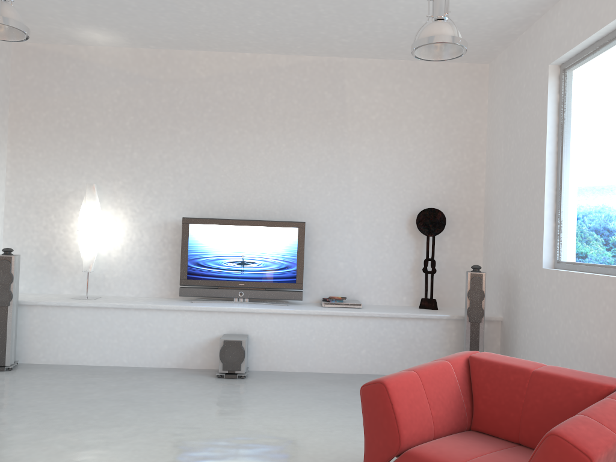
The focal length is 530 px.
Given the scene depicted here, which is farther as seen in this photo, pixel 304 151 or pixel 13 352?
pixel 304 151

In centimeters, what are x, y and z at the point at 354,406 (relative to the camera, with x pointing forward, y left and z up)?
(443, -39, -146)

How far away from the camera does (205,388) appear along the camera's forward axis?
4813 mm

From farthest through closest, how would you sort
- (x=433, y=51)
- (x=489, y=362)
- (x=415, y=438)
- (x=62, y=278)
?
(x=62, y=278) > (x=433, y=51) > (x=489, y=362) > (x=415, y=438)

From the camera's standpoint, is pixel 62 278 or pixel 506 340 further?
pixel 62 278

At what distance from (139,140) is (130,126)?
19 centimetres

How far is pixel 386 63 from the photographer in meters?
6.20

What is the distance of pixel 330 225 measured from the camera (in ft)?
20.2

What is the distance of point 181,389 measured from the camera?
4747mm

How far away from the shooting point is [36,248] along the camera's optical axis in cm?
607

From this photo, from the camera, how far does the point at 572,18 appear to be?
4331 millimetres

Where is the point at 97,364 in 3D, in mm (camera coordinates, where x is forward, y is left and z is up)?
(5473, 2157, -1367)

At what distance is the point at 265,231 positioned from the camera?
5.90 m

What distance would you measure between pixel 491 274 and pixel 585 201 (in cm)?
179

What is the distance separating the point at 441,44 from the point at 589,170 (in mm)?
1590

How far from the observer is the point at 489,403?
2900 mm

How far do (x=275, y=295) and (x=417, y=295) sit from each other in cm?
164

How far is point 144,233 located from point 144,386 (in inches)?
76.2

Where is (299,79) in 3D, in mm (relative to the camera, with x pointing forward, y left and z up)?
(6170, 94, 1750)

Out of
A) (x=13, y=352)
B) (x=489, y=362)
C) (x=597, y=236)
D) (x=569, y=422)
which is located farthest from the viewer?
(x=13, y=352)

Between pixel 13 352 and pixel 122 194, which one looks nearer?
pixel 13 352

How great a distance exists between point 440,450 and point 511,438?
50 cm

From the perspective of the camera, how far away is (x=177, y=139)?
20.1 feet
